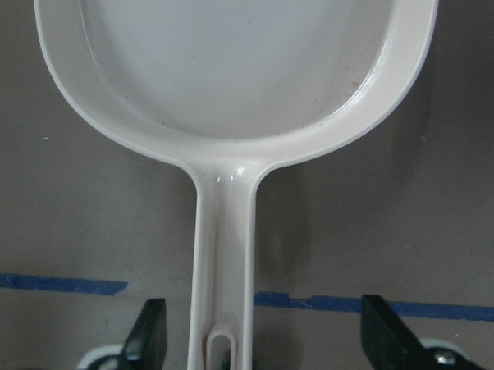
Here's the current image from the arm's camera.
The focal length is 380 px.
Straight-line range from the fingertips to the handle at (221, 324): 3.2 centimeters.
